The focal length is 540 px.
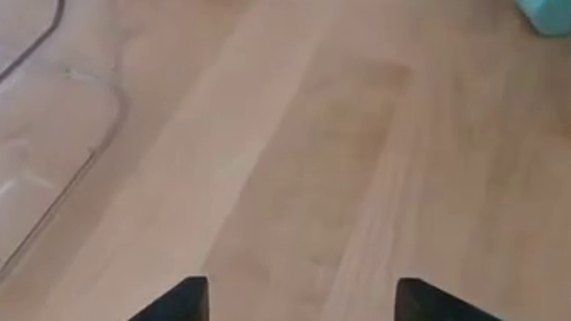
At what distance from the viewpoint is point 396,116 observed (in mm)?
258

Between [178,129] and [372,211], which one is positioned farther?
[178,129]

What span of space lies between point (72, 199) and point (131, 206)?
0.025m

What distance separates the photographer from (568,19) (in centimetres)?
29.8

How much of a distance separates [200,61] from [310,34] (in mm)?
61

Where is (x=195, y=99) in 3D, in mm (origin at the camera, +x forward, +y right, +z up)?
(260, -43, 29)

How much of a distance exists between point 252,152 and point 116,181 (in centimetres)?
5.9

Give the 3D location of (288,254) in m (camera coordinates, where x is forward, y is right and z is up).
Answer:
(0.205, 0.001, -0.036)

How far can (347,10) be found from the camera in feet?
1.028

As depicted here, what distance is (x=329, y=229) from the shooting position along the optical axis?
21.4 cm

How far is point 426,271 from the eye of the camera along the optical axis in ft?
0.667

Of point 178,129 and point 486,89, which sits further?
point 486,89

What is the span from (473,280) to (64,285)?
15.1 centimetres

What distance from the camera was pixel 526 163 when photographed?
9.56 inches

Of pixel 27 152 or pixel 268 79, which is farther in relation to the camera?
pixel 268 79

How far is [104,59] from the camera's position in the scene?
27.7 centimetres

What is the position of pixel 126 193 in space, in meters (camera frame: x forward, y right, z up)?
(0.221, -0.066, -0.014)

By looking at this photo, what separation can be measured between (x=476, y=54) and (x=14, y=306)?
0.808 ft

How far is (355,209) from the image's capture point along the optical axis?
0.221 meters

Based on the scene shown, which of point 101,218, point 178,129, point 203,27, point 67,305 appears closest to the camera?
point 67,305

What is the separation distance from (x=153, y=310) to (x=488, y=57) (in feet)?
0.822

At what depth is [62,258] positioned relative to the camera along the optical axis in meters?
0.198

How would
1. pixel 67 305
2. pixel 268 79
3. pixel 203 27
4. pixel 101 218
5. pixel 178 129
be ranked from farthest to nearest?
1. pixel 203 27
2. pixel 268 79
3. pixel 178 129
4. pixel 101 218
5. pixel 67 305
